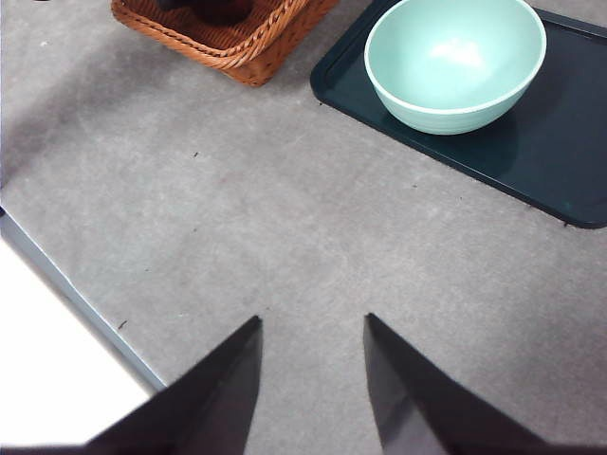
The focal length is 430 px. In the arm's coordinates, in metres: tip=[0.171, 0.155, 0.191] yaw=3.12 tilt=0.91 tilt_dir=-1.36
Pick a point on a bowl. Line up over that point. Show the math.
Bowl: pixel (455, 62)
Where the gripper would land: (386, 402)
Gap right in the image ~ 0.077 m
Gap up in the image ~ 0.260 m
Image right, in the arm's axes = (cos(yaw), sin(yaw)) = (cos(3.12), sin(3.12)) = (-1.000, 0.022)
Image up, in the arm's axes = (-sin(yaw), cos(yaw)) = (-0.022, -1.000)
Move = gap right * image right + gap up * image up = 0.077 * (-1.000, 0.022) + 0.260 * (-0.022, -1.000) = (-0.083, -0.258) m
Target = tip + move = (0.171, 0.155) + (-0.083, -0.258) = (0.088, -0.103) m
Length of the move = sqrt((-0.083)**2 + (-0.258)**2) = 0.271 m
Lined up before the move (within 0.02 m)? 0.271 >= 0.02, so no
